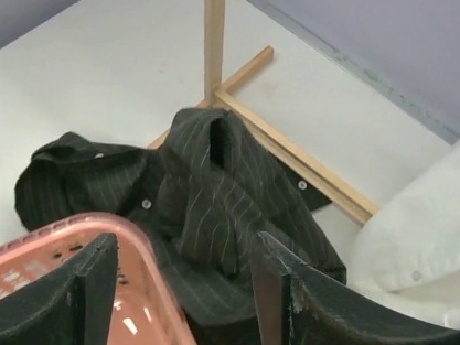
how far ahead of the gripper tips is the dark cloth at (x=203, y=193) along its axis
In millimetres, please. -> Roughly 93 millimetres.
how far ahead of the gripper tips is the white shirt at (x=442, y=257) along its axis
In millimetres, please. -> Roughly 142 millimetres.
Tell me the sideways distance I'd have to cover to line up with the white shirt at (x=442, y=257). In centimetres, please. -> Roughly 26.2 centimetres to the right for the white shirt at (x=442, y=257).
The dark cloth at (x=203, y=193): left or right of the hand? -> Easy: right.
